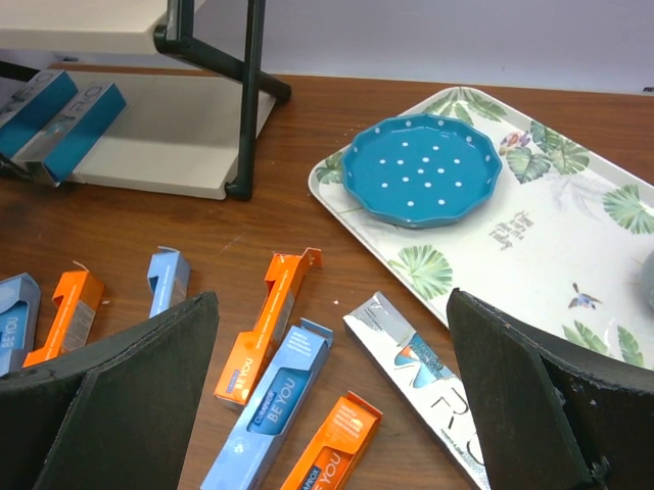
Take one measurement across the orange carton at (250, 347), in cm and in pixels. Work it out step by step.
True size ≈ 15.8 cm
Edge pixels: (224, 399), (299, 256)
Size in the image = √((299 − 224)² + (399 − 256)²) = 161 px
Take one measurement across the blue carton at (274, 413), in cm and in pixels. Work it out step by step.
True size ≈ 4.3 cm
Edge pixels: (249, 400), (291, 423)
Size in the image = √((291 − 249)² + (423 − 400)²) = 48 px
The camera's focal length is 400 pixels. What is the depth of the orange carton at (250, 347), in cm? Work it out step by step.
Distance = focal length × true size ÷ size in the image = 400 × 15.8 ÷ 161 = 39.3 cm
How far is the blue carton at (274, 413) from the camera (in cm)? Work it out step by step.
Distance = focal length × true size ÷ size in the image = 400 × 4.3 ÷ 48 = 35.8 cm
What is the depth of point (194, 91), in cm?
65.7
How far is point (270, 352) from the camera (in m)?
0.388
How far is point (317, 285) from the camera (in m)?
0.455
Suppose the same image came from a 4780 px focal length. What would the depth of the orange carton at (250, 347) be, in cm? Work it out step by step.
Distance = focal length × true size ÷ size in the image = 4780 × 15.8 ÷ 161 = 469.1 cm
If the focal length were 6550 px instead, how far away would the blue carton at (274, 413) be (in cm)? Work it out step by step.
Distance = focal length × true size ÷ size in the image = 6550 × 4.3 ÷ 48 = 586.8 cm
